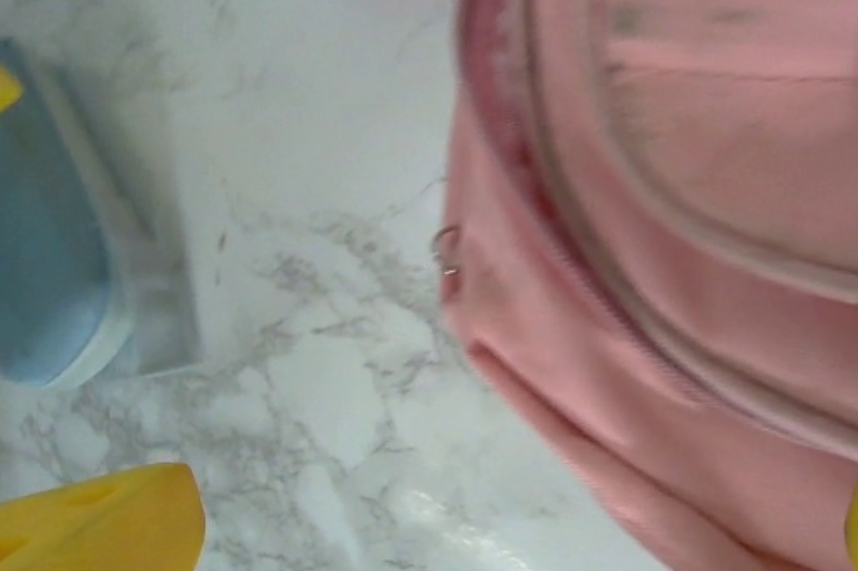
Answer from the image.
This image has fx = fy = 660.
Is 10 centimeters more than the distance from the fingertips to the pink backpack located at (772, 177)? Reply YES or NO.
YES

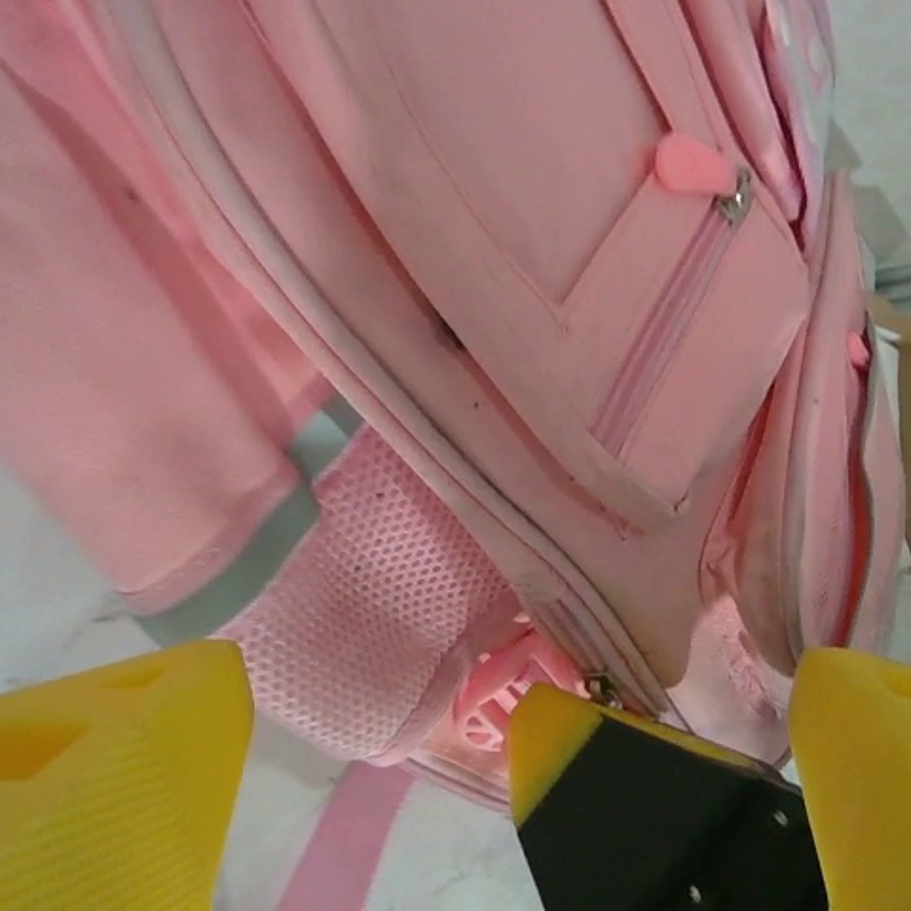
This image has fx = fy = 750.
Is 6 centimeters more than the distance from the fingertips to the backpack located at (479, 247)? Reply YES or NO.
NO

